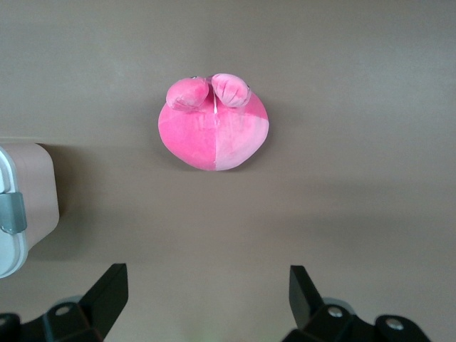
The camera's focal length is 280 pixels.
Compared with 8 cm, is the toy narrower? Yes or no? no
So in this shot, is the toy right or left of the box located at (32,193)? right
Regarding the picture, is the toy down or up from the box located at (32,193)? up
